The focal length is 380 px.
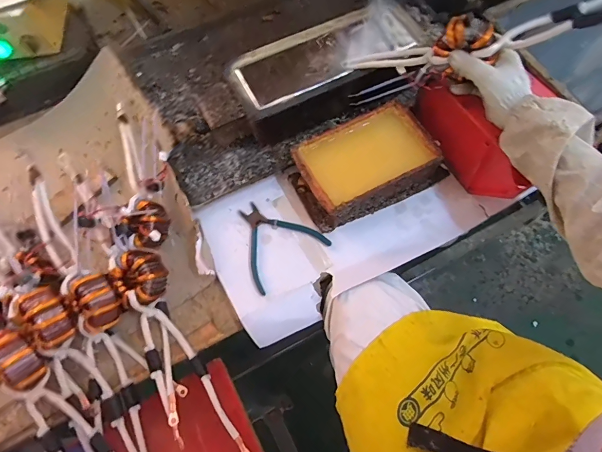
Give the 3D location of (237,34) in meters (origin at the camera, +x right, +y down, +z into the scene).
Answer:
(-0.129, -0.392, 0.801)

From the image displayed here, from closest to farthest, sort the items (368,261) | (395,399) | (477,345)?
(395,399), (477,345), (368,261)

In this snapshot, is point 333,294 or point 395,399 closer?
point 395,399

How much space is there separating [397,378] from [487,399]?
109 mm

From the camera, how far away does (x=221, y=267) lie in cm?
58.2

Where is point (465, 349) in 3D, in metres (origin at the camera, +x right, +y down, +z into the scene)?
(0.212, 0.160, 0.481)

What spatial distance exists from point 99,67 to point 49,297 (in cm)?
42.3

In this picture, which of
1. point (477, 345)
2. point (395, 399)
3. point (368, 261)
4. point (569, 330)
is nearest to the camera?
point (395, 399)

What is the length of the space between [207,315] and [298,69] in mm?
414

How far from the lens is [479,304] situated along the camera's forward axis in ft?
4.300

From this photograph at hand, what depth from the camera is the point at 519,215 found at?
4.482 feet

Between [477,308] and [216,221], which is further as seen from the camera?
[477,308]

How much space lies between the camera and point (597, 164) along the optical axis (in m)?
0.407

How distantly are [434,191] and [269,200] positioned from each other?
0.879 ft

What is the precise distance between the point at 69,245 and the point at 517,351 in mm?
624

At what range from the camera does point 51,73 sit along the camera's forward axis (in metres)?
0.738

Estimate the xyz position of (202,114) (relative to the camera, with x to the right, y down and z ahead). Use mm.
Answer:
(-157, -179, 629)

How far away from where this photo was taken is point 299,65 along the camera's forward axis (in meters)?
0.632

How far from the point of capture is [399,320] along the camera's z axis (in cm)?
49.0

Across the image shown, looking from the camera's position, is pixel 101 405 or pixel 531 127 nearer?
pixel 531 127

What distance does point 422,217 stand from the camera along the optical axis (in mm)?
586

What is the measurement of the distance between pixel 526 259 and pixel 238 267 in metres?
1.189

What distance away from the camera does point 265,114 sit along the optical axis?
604 mm
